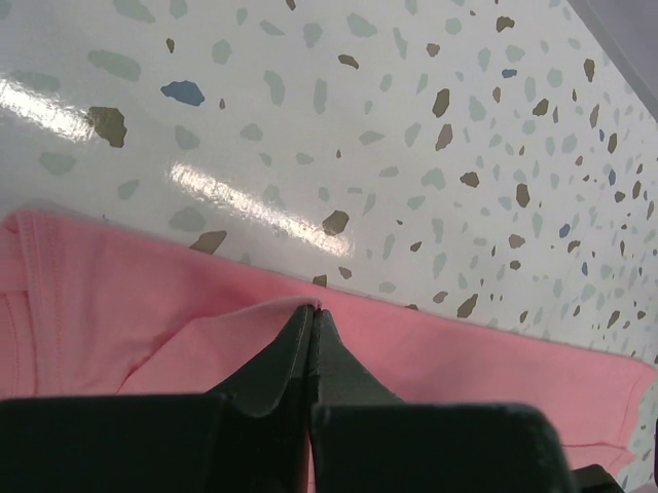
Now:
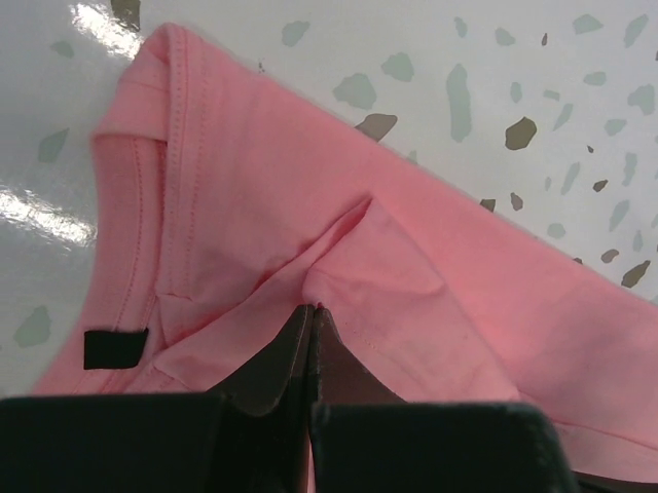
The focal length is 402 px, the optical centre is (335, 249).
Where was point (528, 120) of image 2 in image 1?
[340, 212]
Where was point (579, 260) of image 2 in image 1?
[413, 305]
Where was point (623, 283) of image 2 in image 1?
[459, 316]
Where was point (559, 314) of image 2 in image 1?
[406, 351]
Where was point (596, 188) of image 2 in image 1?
[413, 249]
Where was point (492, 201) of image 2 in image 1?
[324, 276]
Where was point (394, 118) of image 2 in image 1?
[223, 233]
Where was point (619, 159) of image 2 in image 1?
[427, 225]
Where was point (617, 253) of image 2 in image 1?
[446, 293]
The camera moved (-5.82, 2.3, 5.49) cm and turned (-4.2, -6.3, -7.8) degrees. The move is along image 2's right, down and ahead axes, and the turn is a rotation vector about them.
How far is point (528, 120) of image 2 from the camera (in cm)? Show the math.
Same point in image 1: (340, 212)
Lens distortion: small
With the camera's turn undone = (340, 212) rotated by (4.2, 6.3, 7.8) degrees = (392, 186)
Disparity in x = 392 - 528 = -136 px
Pixels from centre = 392 - 335 = 57 px
Depth = (focal length * move right - pixels from centre * move ahead) / disparity = (402 * (-5.82) - 57 * 5.49) / (-136) = (-2339.64 - 312.93) / (-136) = -2652.57 / (-136) = 19.5 cm
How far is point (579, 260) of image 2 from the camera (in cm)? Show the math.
Same point in image 1: (413, 305)
Lens distortion: small
With the camera's turn undone = (413, 305) rotated by (4.2, 6.3, 7.8) degrees = (452, 290)
Disparity in x = 452 - 579 = -127 px
Pixels from centre = 452 - 335 = 117 px
Depth = (focal length * move right - pixels from centre * move ahead) / disparity = (402 * (-5.82) - 117 * 5.49) / (-127) = (-2339.64 - 642.33) / (-127) = -2981.97 / (-127) = 23.5 cm
